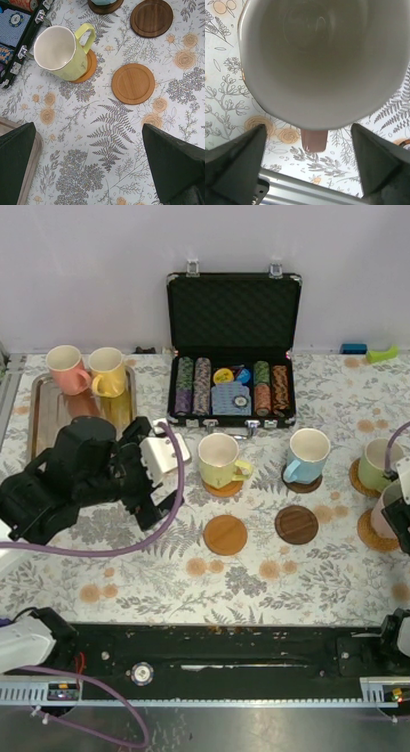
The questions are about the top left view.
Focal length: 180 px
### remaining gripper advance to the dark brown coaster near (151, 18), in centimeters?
31.7cm more.

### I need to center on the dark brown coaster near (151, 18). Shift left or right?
Right, I think.

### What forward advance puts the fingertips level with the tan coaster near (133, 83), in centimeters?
The tan coaster near (133, 83): 20.3cm.

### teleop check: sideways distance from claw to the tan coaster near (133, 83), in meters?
About 0.094m to the right, I think.

